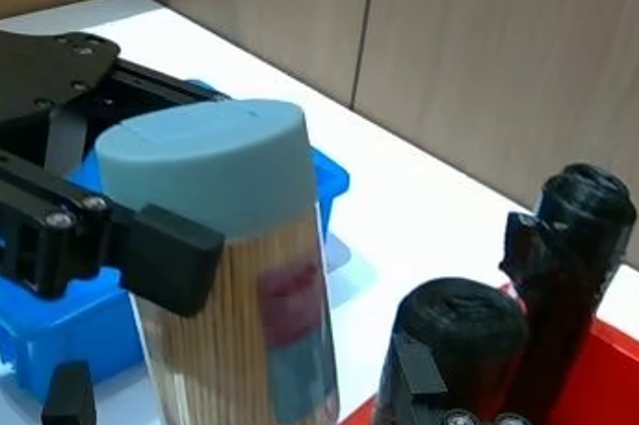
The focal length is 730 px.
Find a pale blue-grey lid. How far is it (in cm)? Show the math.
Pixel: (225, 162)
Opposite edges: (105, 189), (311, 155)
Apparent size = sqrt((311 - 105)^2 + (189 - 155)^2) = 209 px
Physical size: about 4.6 cm
Distance from the camera = focal length * physical size / apparent size = 730 * 4.6 / 209 = 16.1 cm
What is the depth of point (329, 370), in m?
0.18
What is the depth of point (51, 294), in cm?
14.4
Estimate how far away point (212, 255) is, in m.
0.14
